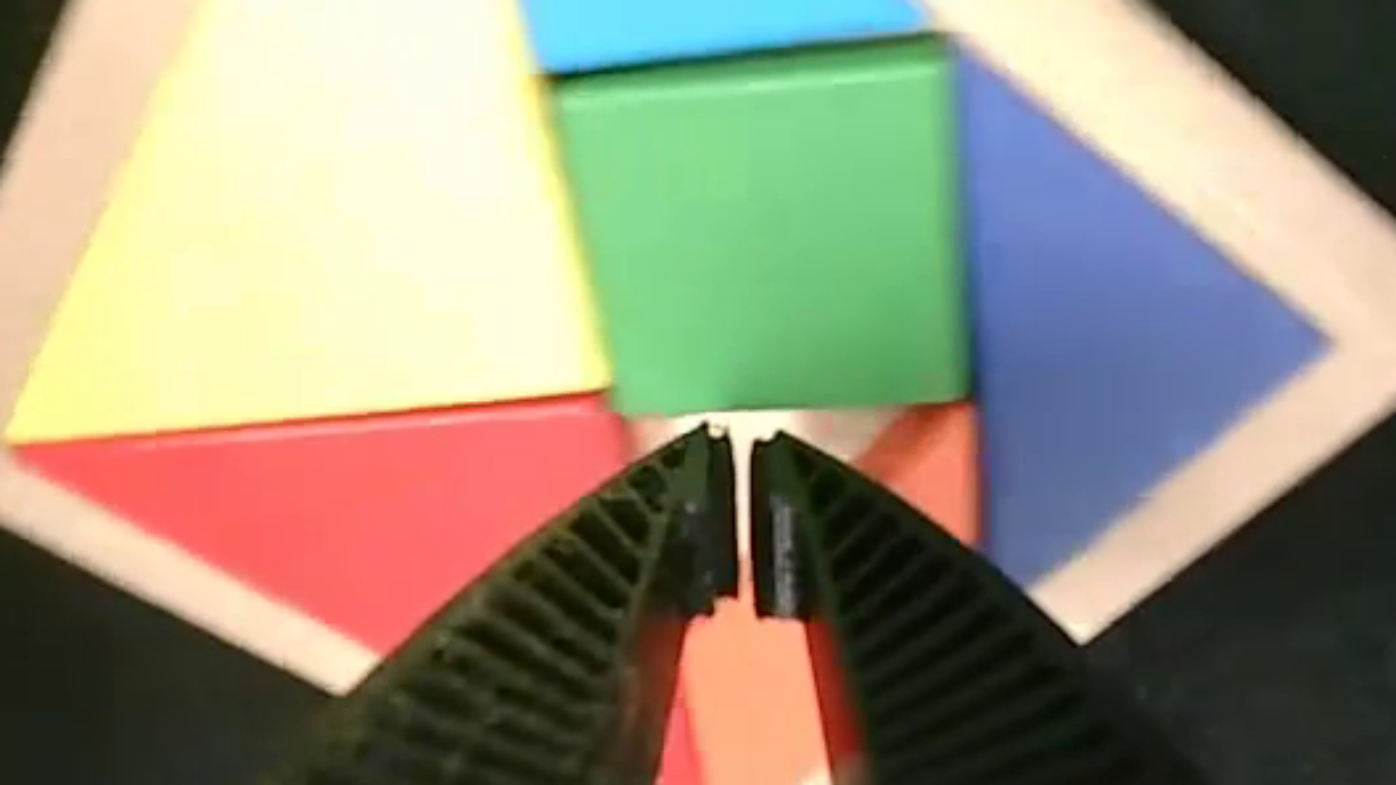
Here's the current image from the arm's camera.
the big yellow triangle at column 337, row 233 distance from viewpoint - 12.4 centimeters
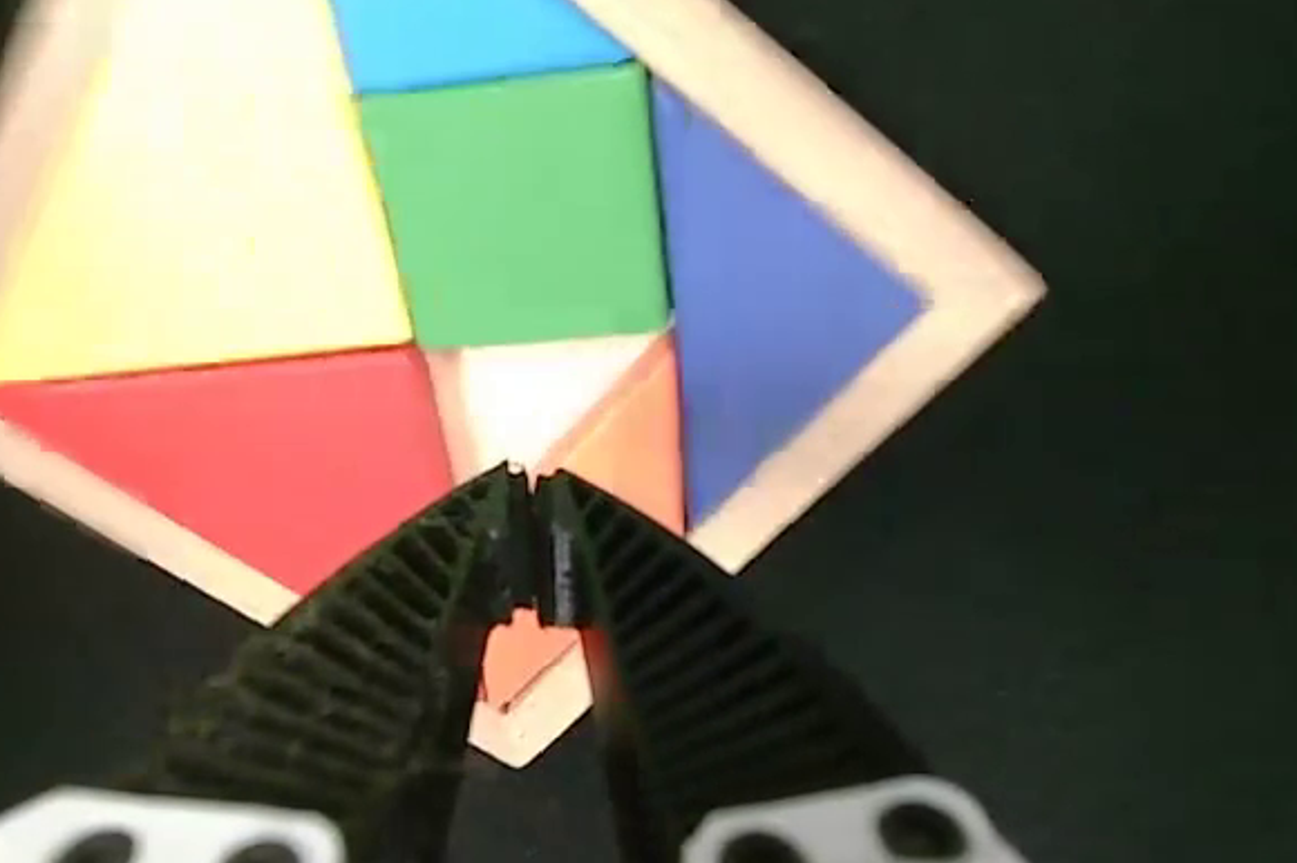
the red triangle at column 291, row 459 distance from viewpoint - 16.4 centimeters
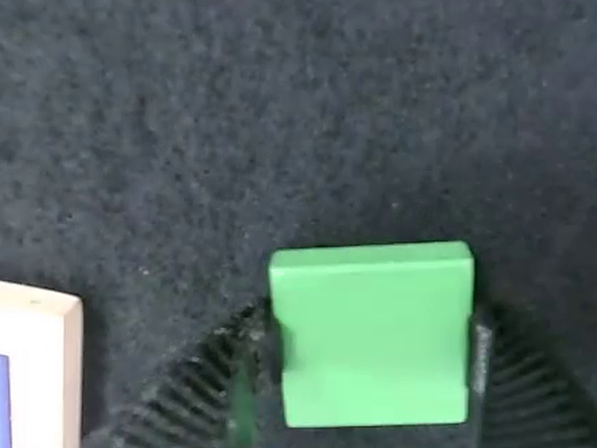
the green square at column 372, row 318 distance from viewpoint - 11.3 centimeters
